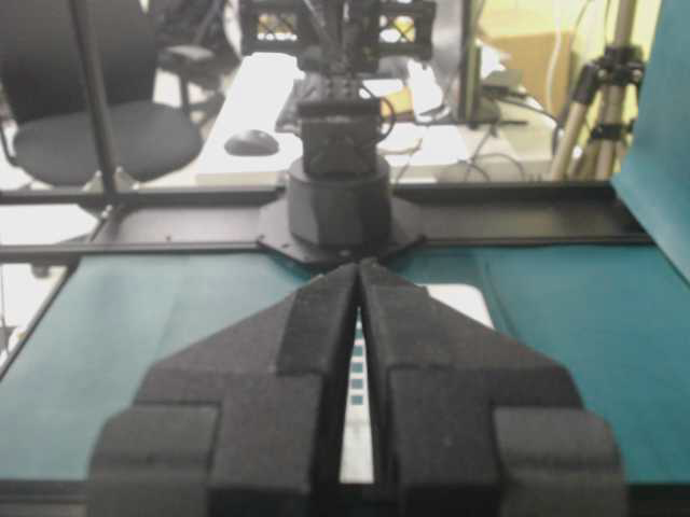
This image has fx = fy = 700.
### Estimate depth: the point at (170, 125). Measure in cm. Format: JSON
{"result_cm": 170.4}

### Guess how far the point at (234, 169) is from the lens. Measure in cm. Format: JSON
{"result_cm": 112.6}

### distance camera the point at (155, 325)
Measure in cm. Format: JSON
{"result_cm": 66.4}

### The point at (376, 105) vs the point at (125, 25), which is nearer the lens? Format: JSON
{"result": "point at (376, 105)"}

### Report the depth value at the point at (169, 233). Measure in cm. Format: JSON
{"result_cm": 82.7}

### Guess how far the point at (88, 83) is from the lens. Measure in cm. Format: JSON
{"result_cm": 80.3}

